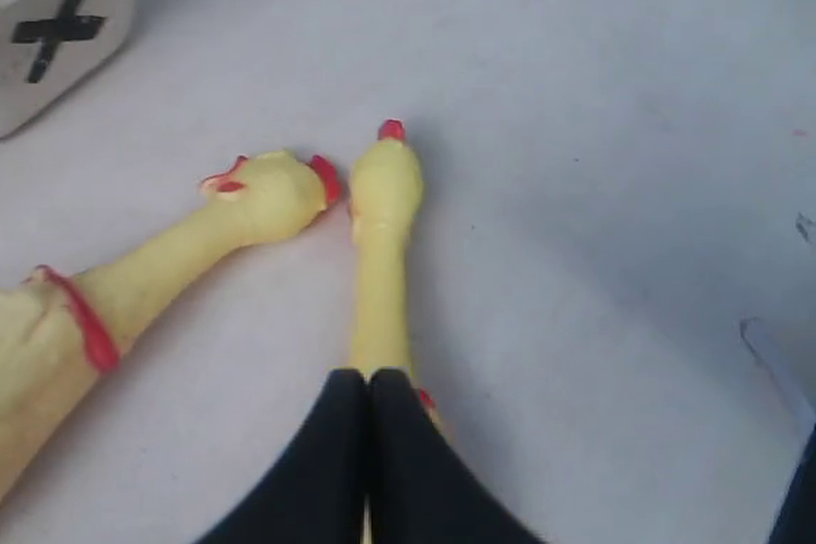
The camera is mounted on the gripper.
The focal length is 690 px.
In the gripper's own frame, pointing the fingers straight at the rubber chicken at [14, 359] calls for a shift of 13cm left and 6cm down.
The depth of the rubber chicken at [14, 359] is 25cm.
